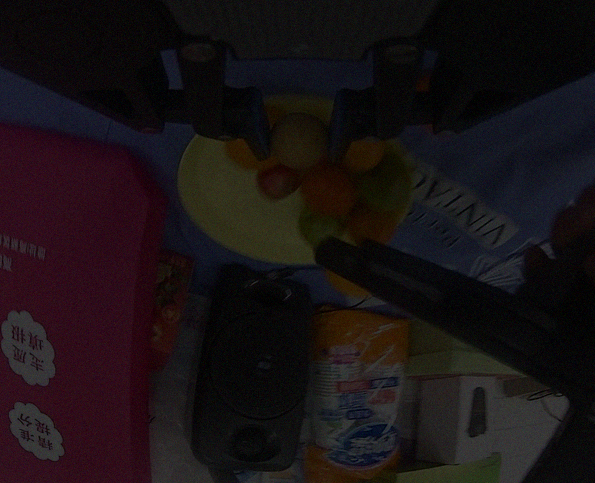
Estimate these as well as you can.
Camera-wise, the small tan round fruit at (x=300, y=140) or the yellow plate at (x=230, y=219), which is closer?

The small tan round fruit.

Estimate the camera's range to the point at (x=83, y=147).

22.9 cm.

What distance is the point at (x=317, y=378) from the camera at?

It's 44.5 cm away.

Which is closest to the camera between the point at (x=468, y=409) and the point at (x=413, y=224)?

The point at (x=413, y=224), by the look of it.

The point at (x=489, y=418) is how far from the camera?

I'd say 45.8 cm.

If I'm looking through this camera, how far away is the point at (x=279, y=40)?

The point at (x=279, y=40) sits about 5.3 cm away.

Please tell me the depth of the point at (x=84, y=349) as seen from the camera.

Maybe 23.3 cm.

